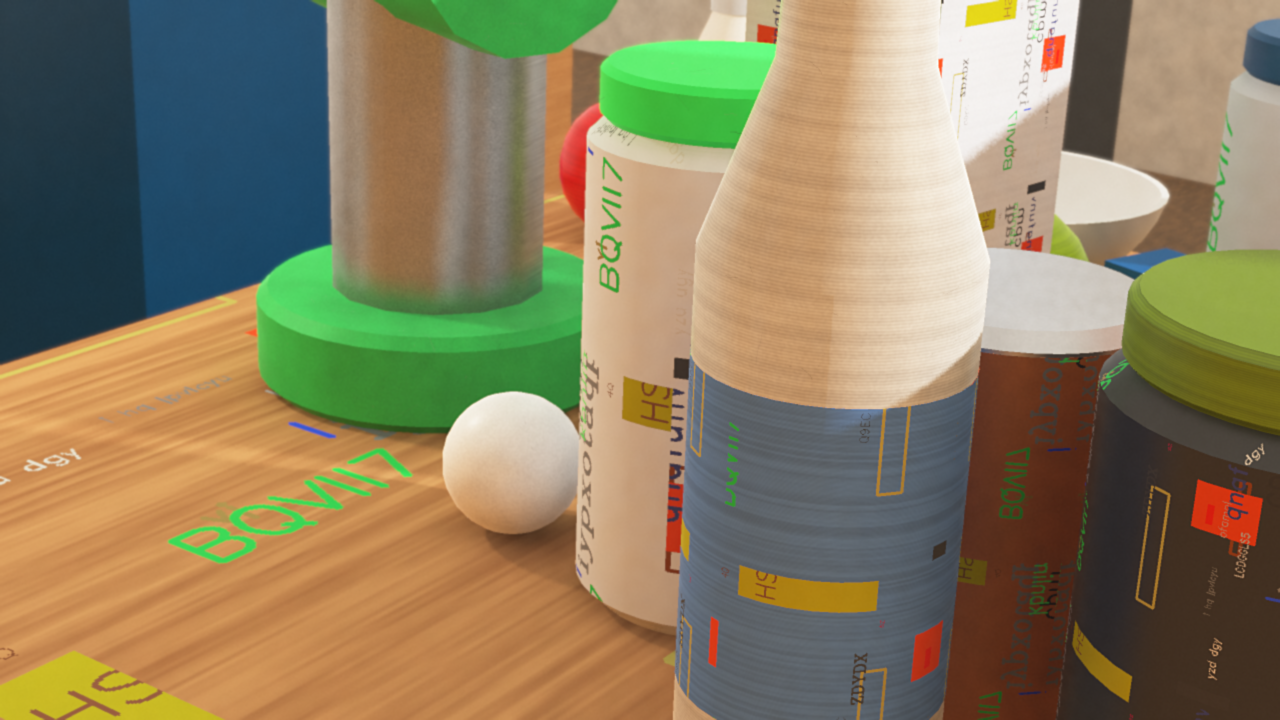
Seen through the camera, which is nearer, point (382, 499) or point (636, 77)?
point (636, 77)

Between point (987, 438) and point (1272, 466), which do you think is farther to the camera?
point (987, 438)

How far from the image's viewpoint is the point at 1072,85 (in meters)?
3.621

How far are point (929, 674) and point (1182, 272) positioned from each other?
0.323 ft

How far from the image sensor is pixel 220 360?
0.708 m

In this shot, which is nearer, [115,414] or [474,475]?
[474,475]

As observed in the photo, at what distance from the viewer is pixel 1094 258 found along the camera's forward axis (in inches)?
30.95

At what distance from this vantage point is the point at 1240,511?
0.345 metres

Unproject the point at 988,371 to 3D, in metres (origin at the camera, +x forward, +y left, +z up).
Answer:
(0.430, -0.079, -0.003)

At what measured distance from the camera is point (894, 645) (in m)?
0.388

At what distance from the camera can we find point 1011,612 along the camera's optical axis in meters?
0.449

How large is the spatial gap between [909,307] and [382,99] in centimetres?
31.6

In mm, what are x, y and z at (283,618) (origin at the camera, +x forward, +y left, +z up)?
(520, 98, -71)

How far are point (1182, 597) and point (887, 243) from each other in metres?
0.087

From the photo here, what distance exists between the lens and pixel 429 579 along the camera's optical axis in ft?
1.788

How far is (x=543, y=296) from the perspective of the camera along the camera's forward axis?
0.682 m

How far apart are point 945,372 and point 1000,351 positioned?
6.0cm
